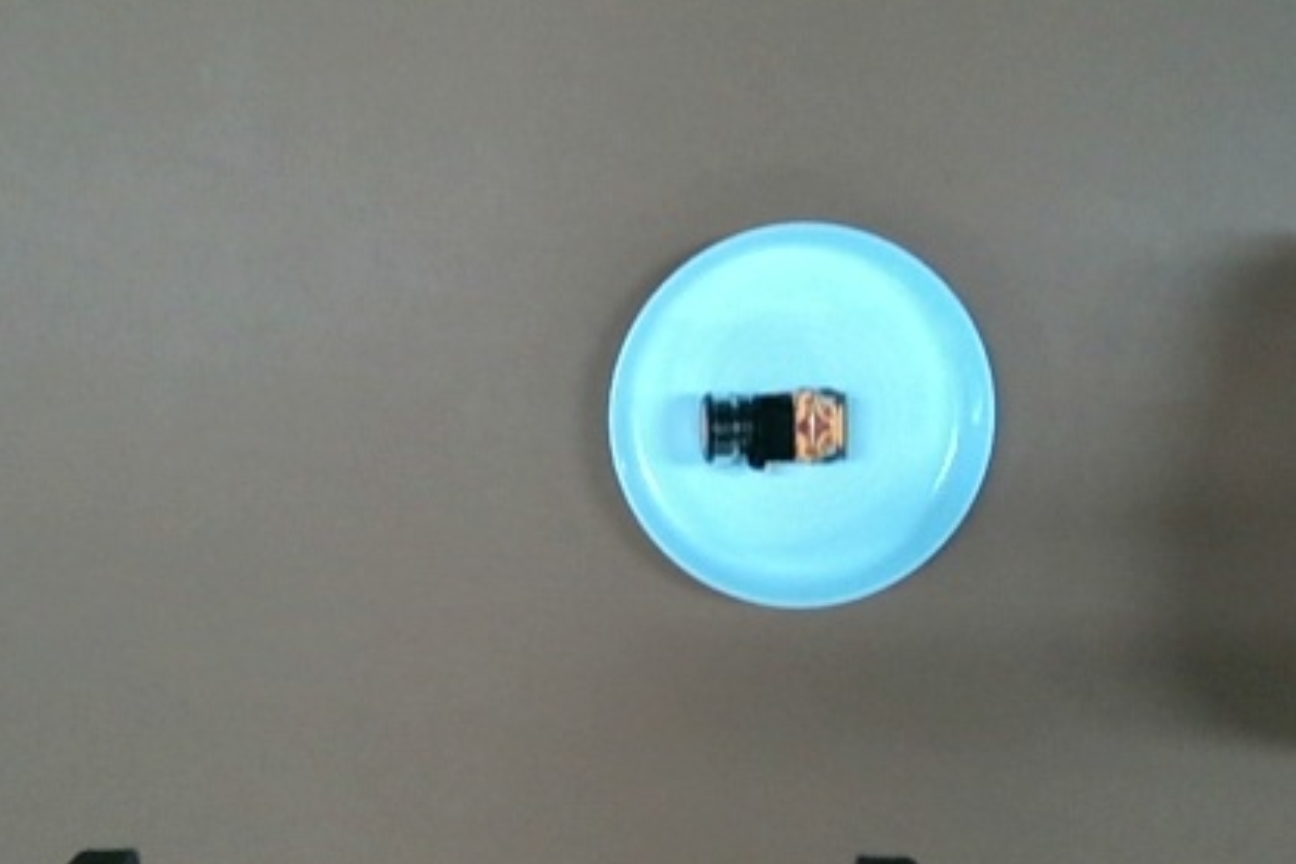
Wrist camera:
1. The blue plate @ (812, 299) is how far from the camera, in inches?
23.2
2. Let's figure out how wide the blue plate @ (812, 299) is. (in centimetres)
18.7
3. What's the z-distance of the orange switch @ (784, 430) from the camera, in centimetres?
57.0
